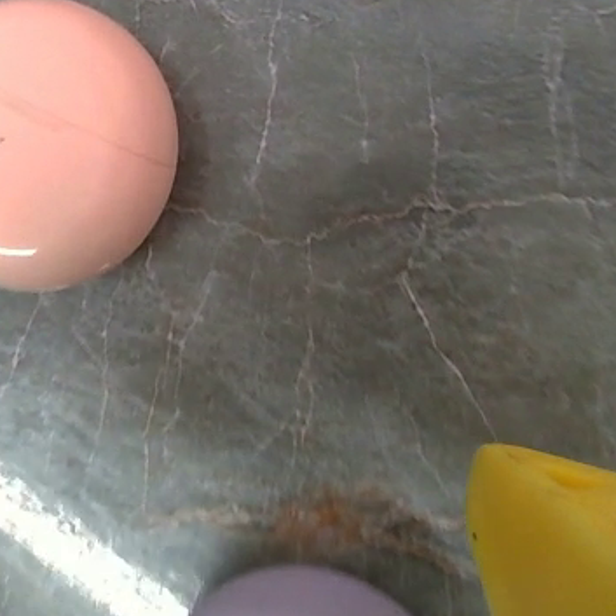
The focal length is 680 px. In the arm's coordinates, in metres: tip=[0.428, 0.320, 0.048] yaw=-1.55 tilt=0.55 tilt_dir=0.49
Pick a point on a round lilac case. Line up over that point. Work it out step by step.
Round lilac case: at (288, 604)
Where the gripper would land: (251, 425)
Error right in the image ≈ 0.008 m
Error up in the image ≈ -0.024 m
Image right, in the arm's axes = (cos(yaw), sin(yaw)) = (cos(-1.55), sin(-1.55)) = (0.021, -1.000)
Image up, in the arm's axes = (-sin(yaw), cos(yaw)) = (1.000, 0.021)
Move = error right × image right + error up × image up = 0.008 × (0.021, -1.000) + (-0.024) × (1.000, 0.021) = (-0.024, -0.009) m
New position = tip + move = (0.428, 0.320) + (-0.024, -0.009) = (0.404, 0.311) m
Length of the move = √((-0.024)² + (-0.009)²) = 0.026 m
Already lined up (within 0.02 m)? 0.026 ≥ 0.02, so no
